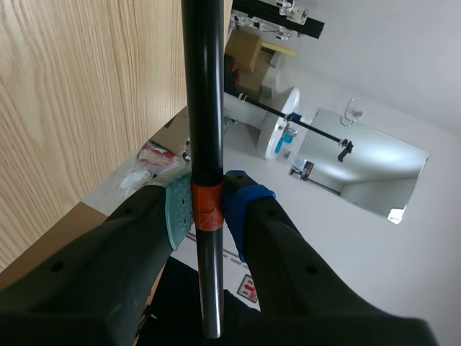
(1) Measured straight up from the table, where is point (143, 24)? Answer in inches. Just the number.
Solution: 0.0
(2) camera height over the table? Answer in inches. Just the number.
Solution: 6.5
